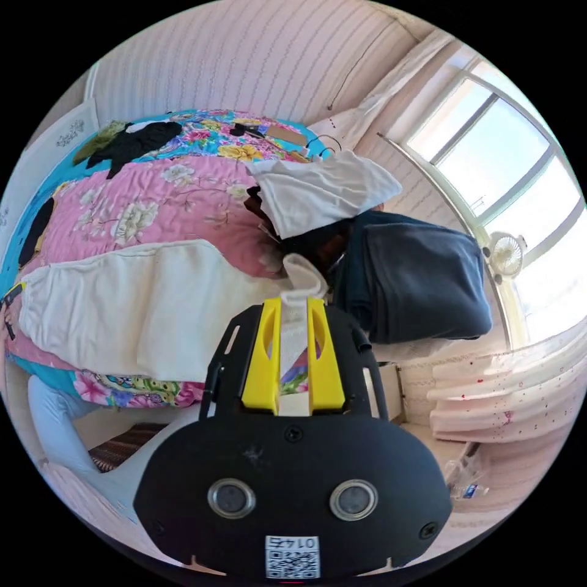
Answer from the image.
Relative to the camera, point column 184, row 189 sits at a depth of forty centimetres.
Point column 231, row 437 has a depth from the camera of four centimetres.
Point column 267, row 209 lies at roughly thirty-one centimetres from the camera.
Of point column 361, row 411 and point column 415, row 206, the camera is farther from point column 415, row 206.
